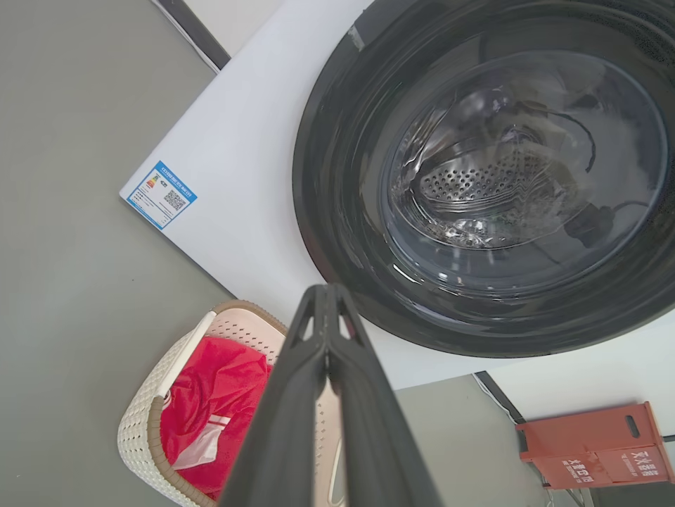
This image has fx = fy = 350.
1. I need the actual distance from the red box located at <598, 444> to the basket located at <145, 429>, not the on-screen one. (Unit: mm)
1479 mm
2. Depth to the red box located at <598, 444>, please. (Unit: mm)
1184 mm
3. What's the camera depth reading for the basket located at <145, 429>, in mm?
306 mm
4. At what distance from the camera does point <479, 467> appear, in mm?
1086 mm
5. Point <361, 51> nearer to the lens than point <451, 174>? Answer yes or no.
yes
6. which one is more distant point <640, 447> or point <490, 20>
point <640, 447>
